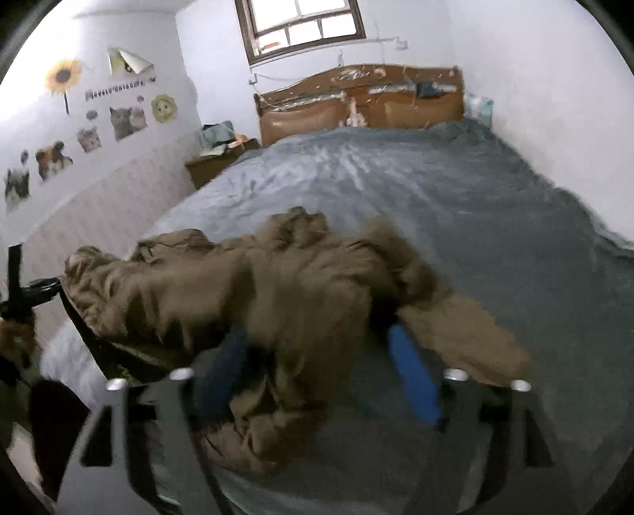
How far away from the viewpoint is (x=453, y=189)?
68.9 cm

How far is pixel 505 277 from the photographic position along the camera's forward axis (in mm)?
372

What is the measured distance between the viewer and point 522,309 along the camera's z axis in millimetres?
308

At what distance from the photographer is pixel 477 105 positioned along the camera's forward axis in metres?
1.120

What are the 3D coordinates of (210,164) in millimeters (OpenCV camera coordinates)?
(-965, -910, 2003)

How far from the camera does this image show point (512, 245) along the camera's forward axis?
1.413ft

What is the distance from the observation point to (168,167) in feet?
6.104

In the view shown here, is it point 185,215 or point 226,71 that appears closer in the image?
point 185,215

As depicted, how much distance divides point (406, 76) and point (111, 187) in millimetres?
2453

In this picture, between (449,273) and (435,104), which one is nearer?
(449,273)

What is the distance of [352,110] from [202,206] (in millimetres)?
1427

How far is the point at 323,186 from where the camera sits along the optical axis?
91.6 cm

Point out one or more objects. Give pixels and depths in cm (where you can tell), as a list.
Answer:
- wooden headboard [356, 106]: 167.7 cm
- nightstand [214, 162]: 198.1 cm
- window [301, 28]

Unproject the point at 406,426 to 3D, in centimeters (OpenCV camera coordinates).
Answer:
(10.9, 19.6, 23.2)

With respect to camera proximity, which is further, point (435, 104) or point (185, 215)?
point (435, 104)

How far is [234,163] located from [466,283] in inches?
71.28

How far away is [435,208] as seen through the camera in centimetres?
62.4

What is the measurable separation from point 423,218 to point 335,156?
799mm
